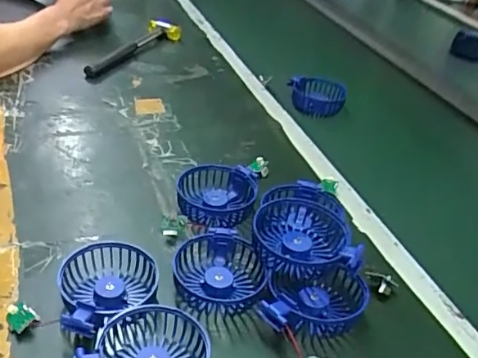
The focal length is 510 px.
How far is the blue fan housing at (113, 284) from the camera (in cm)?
45.8
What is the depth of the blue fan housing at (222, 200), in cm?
58.1
